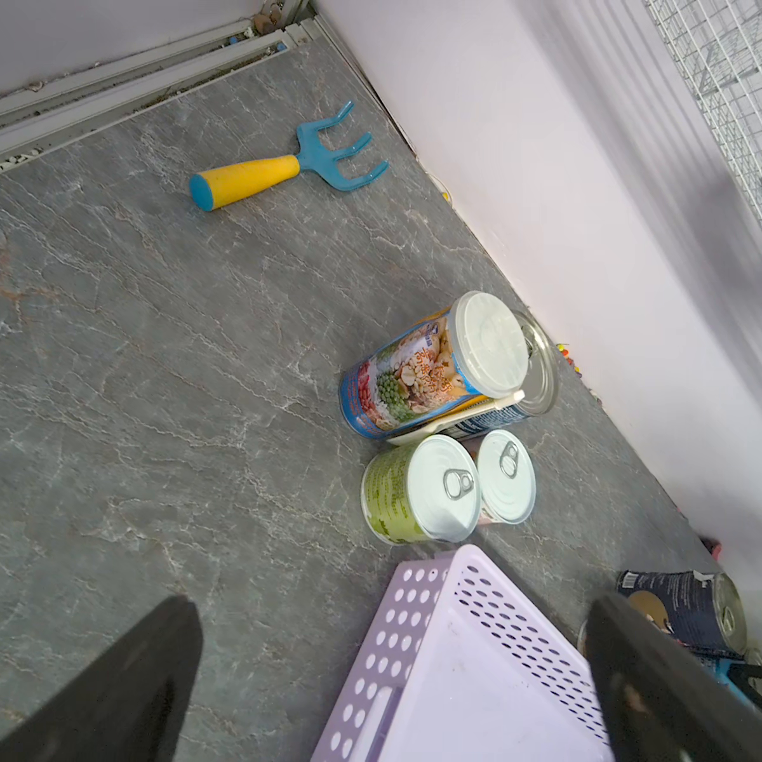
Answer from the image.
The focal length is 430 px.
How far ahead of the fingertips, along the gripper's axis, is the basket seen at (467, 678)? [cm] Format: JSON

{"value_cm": 14.7}

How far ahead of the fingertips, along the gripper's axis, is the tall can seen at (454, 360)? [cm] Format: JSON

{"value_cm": 17.6}

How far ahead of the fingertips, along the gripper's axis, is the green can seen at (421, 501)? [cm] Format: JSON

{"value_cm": 17.4}

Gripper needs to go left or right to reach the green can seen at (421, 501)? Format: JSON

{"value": "right"}

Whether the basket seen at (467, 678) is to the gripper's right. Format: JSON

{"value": true}

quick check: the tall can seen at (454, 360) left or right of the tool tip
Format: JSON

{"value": "right"}

